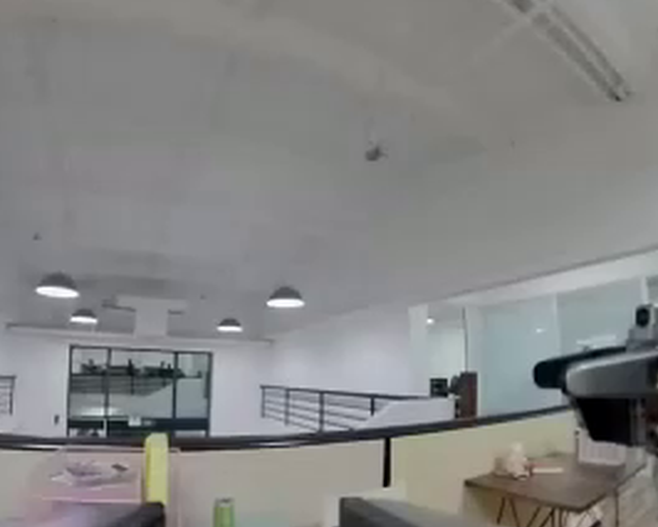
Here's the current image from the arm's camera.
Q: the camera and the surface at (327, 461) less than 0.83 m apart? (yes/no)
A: No.
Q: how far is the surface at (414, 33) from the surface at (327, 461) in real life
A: Approx. 2.90 m.
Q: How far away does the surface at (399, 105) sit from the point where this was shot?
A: Approx. 3.38 m.
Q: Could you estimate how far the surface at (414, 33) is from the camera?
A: Approx. 2.68 m.
